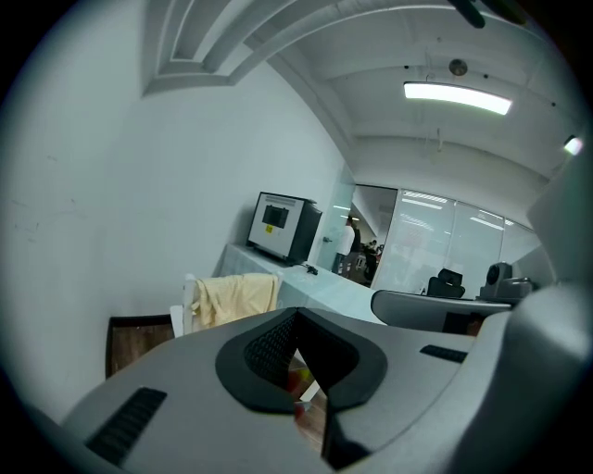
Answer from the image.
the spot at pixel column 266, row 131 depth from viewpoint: 108.3cm
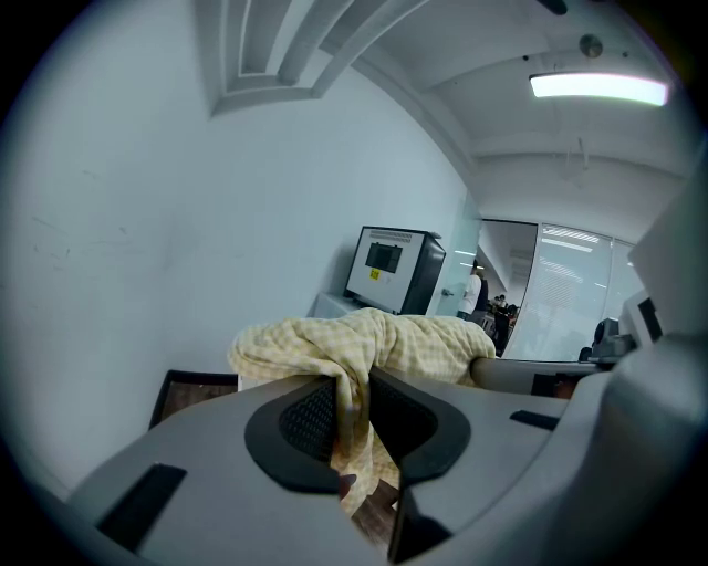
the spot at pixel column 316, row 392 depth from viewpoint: 7.3cm
